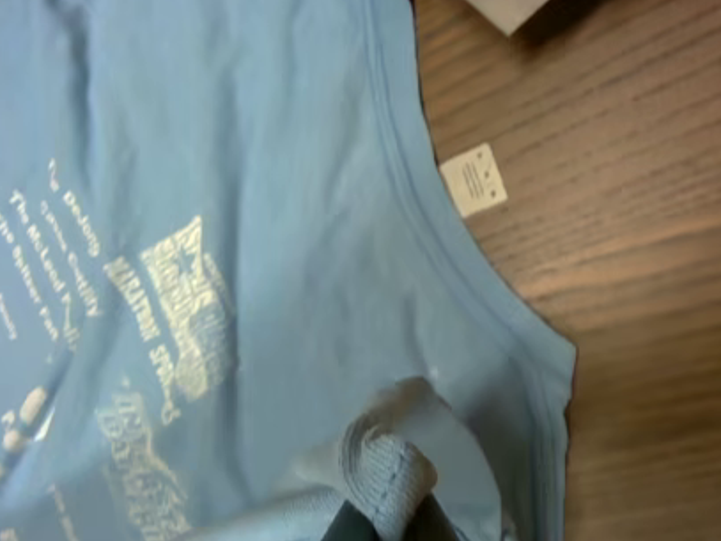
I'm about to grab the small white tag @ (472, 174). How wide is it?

2.2 centimeters

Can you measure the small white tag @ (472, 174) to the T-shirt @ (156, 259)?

18.2 centimeters

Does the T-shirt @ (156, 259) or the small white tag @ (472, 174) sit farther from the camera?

the T-shirt

